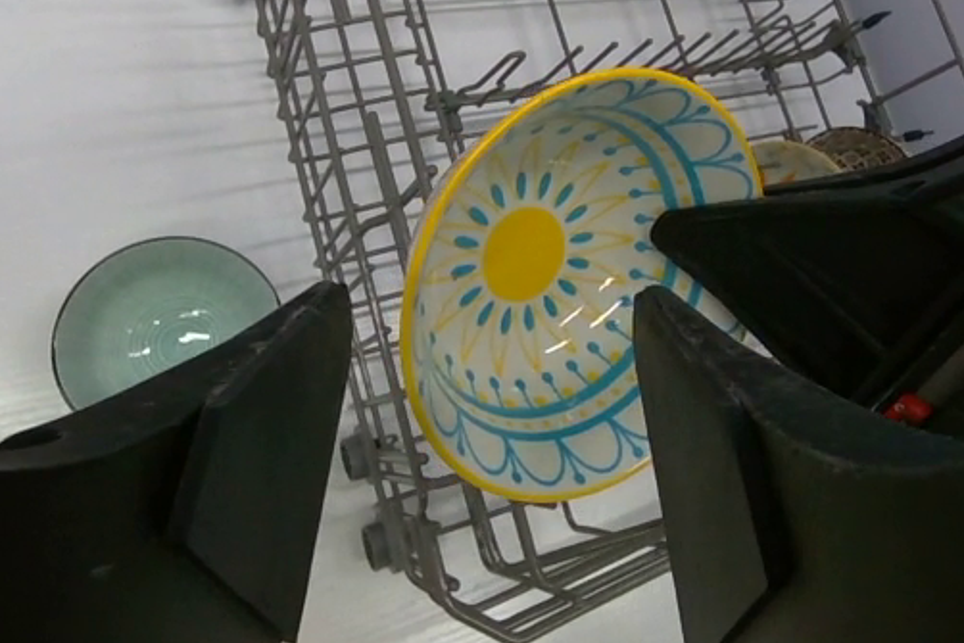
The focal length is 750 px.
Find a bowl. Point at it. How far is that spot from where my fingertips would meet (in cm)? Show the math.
Where the fingertips would meet: at (494, 295), depth: about 14.9 cm
Bowl: at (532, 252), depth: about 23.8 cm
Ahead = object depth - fingertip depth = 23.8 - 14.9 = 8.9 cm
Right of the fingertips: about 0.9 cm
Down from the fingertips: about -0.4 cm
Distance = sqrt(ahead^2 + right^2 + down^2) = sqrt(8.9^2 + 0.9^2 + (-0.4)^2) = 9.0 cm
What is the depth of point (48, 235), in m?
0.43
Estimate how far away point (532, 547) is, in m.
0.37
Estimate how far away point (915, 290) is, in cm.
19.9
